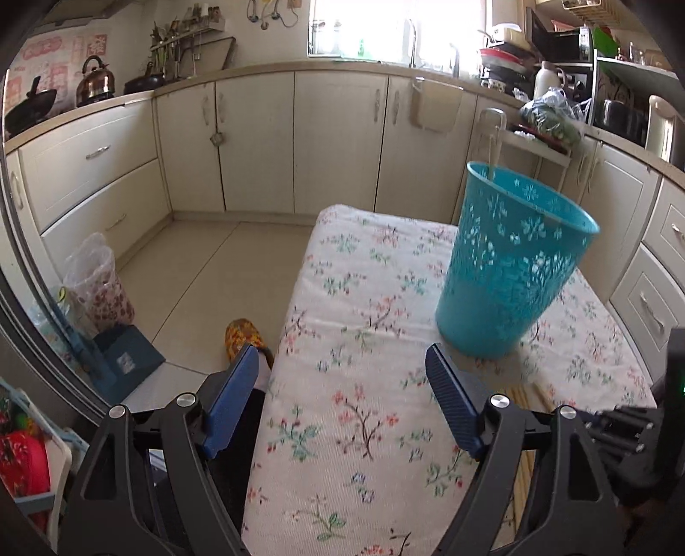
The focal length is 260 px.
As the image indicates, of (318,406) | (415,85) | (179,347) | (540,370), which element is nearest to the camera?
(318,406)

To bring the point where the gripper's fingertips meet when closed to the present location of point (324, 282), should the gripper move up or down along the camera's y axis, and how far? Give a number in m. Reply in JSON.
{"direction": "up", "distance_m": 0.030}

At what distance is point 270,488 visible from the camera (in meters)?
0.127

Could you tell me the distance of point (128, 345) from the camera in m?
0.635

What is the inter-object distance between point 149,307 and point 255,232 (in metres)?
0.616

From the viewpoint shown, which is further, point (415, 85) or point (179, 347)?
point (415, 85)

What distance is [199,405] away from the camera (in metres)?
0.068

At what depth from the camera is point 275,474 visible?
136 mm

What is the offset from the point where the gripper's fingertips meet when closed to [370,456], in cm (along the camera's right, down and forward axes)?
(2.1, 9.0, 2.3)

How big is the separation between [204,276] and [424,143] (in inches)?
40.81

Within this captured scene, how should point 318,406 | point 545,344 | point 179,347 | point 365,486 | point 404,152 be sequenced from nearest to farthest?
1. point 365,486
2. point 318,406
3. point 545,344
4. point 179,347
5. point 404,152

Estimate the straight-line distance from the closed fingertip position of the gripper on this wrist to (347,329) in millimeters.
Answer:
117

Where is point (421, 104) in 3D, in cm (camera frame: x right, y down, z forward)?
(28.4, -61.2, 75.5)

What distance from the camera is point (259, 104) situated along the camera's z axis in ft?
2.918

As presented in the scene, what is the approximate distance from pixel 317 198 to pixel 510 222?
3.580 ft

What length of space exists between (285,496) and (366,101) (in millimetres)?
1125

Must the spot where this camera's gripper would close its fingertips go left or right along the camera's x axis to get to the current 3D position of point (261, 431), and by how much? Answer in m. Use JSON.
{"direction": "left", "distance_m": 0.057}

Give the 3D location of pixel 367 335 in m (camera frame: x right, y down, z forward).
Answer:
(0.024, 0.054, 0.243)

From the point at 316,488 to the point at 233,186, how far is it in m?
1.267

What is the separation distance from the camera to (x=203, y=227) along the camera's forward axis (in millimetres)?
1236

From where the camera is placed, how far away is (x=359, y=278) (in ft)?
1.010

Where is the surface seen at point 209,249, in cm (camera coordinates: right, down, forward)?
(-59.7, -12.9, 108.6)

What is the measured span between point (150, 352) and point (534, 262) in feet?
2.959

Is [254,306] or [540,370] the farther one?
[254,306]

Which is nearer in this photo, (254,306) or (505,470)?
(505,470)

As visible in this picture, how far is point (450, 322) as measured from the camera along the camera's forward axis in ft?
0.774

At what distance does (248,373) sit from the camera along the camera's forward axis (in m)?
0.102
